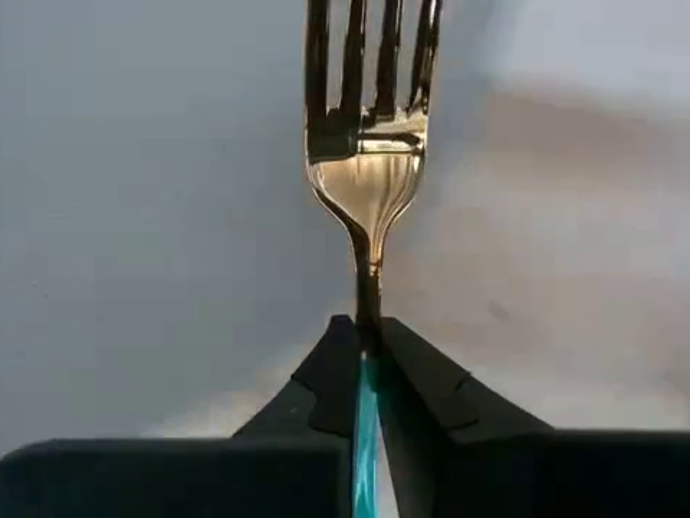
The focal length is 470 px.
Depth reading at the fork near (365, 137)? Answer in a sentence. I'd estimate 9.6cm.
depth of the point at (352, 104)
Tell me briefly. Approximately 9.5cm.
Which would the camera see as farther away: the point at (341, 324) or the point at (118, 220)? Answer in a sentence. The point at (118, 220) is further away.
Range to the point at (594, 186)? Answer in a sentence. The point at (594, 186) sits about 13.5cm away.
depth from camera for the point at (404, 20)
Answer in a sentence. The depth is 9.4cm.
